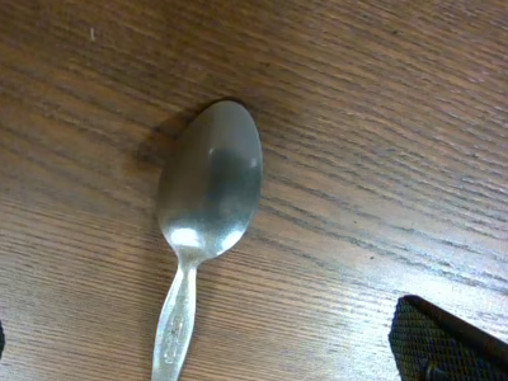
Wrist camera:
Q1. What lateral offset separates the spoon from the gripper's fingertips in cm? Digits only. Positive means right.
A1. 0.5

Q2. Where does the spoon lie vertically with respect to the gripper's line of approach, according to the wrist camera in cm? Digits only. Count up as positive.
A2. 2.4

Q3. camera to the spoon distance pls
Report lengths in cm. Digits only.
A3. 11.2

